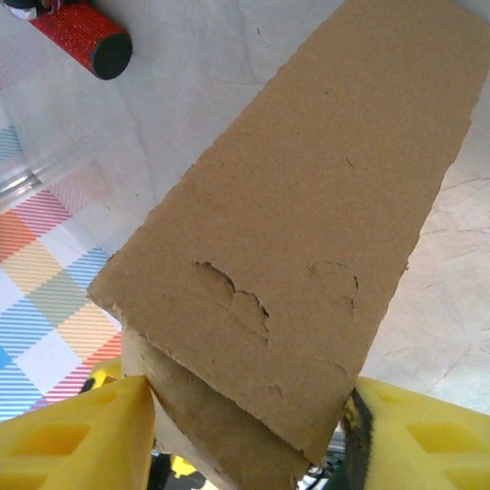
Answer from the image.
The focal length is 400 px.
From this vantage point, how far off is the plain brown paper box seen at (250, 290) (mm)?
86 mm
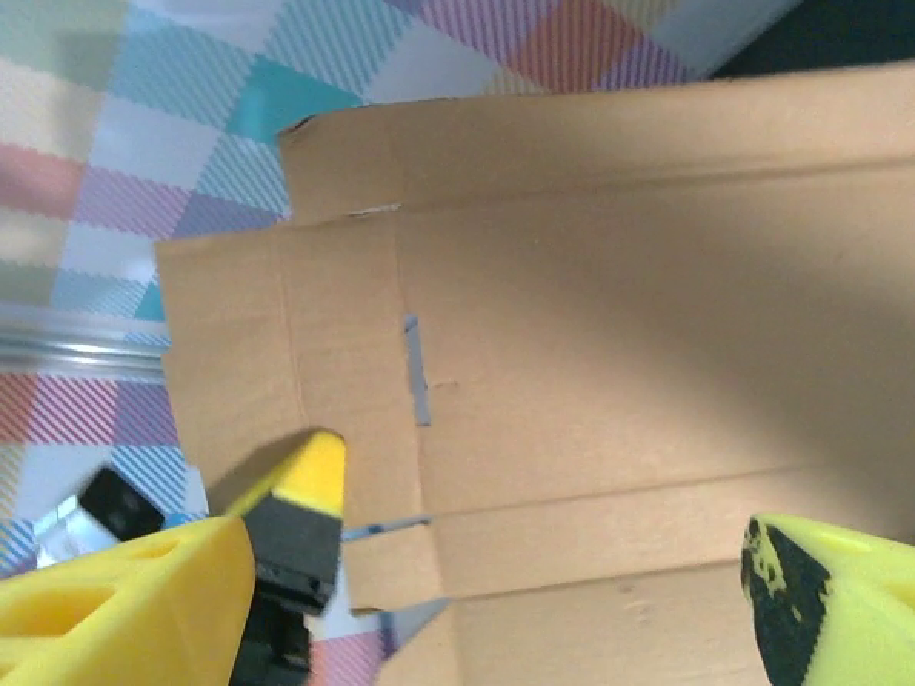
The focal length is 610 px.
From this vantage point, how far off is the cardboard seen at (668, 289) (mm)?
301 mm
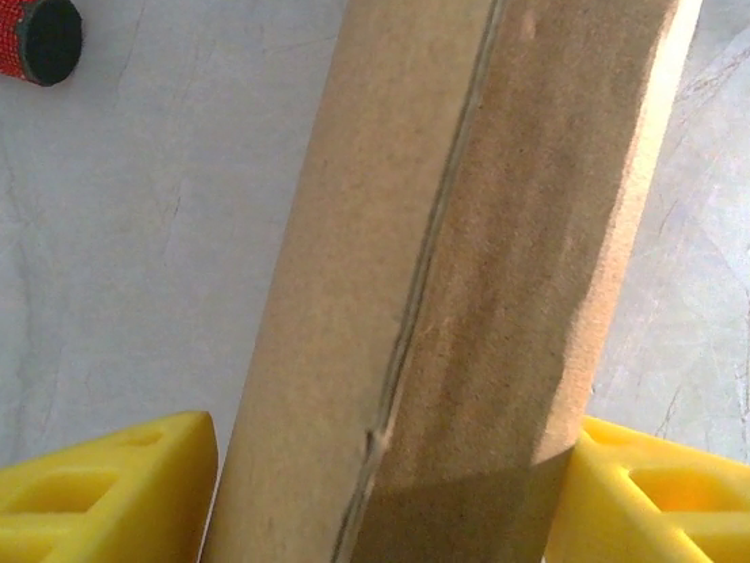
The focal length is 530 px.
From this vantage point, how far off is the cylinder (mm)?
206 mm
